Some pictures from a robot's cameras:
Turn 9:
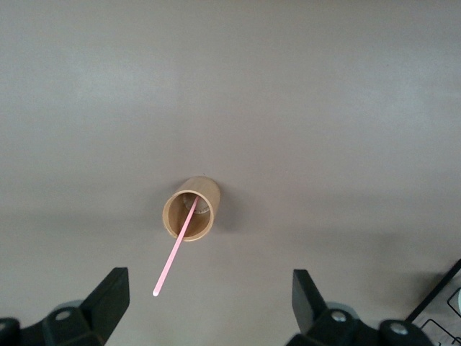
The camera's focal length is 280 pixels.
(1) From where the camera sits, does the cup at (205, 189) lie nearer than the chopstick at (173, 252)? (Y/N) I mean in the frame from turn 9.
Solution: N
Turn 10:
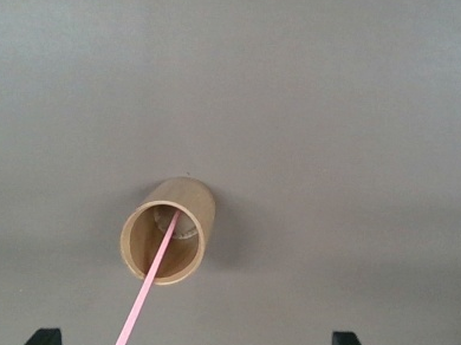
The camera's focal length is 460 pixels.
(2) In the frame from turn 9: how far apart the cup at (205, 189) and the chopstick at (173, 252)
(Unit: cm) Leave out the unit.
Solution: 11.7
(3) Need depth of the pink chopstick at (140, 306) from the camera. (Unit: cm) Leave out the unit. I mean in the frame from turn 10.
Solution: 39.1
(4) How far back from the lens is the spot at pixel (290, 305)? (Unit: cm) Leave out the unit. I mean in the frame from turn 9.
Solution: 58.1
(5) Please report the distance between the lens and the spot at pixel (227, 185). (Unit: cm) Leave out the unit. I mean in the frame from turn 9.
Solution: 54.1
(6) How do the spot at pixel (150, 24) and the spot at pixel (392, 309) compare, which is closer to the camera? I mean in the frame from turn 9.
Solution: spot at pixel (150, 24)
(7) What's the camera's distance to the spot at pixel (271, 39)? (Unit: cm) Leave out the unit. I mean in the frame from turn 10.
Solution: 50.5
